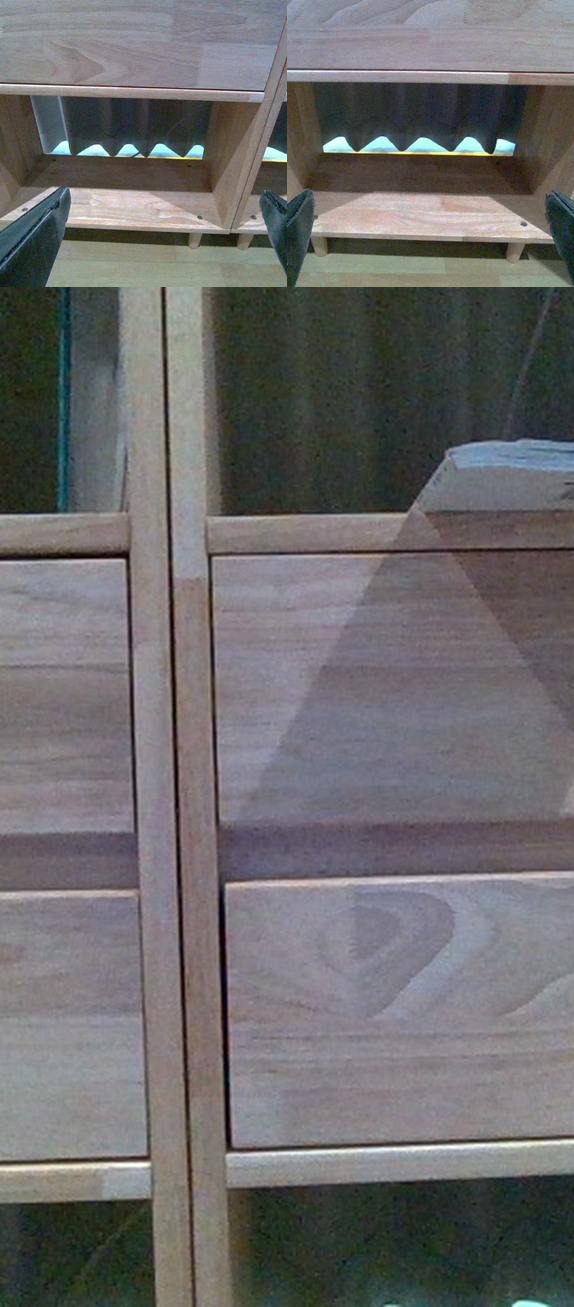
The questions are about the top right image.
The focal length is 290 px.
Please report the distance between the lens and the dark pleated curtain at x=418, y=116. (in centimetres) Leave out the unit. 84.2
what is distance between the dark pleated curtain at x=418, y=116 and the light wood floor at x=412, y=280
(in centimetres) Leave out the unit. 43.5
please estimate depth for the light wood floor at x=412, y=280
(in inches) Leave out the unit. 25.7
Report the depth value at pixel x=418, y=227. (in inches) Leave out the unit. 23.9
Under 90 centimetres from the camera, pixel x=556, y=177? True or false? True.
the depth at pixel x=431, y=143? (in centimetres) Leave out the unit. 88.7
